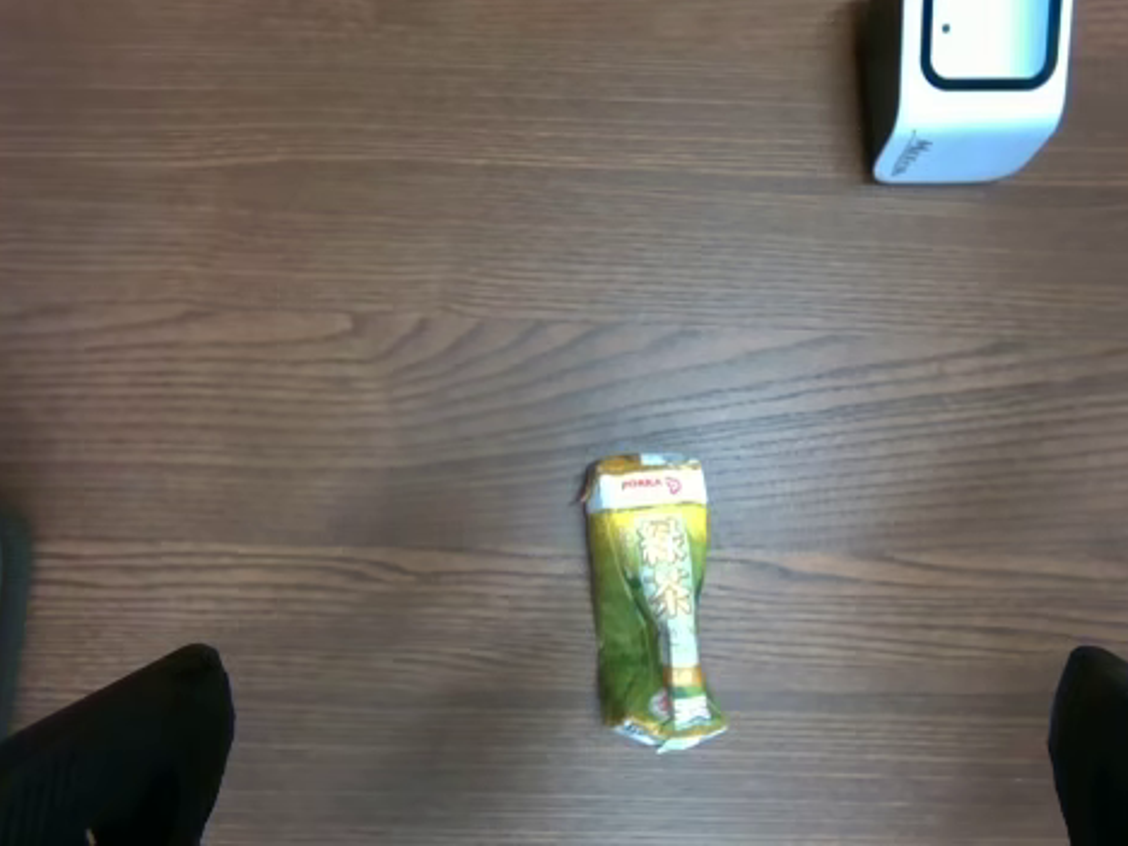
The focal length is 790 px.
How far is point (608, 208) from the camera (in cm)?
43.6
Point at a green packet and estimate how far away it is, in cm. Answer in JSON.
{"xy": [649, 509], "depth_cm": 37.0}
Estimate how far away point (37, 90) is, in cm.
42.1
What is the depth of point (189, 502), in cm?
39.7
